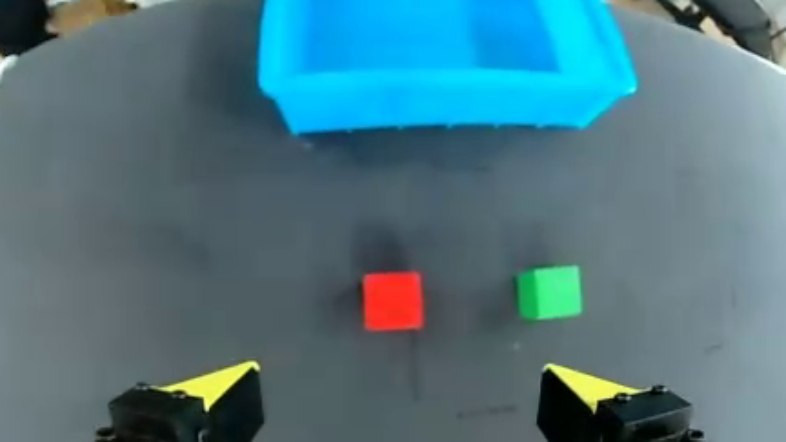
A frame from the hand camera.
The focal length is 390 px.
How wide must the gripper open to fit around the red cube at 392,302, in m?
~0.033m
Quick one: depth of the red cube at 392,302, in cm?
~20.8cm
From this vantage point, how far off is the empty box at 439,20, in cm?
~27.7cm
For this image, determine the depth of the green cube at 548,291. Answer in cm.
~21.6cm
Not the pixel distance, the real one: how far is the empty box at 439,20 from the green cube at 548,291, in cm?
~22.2cm
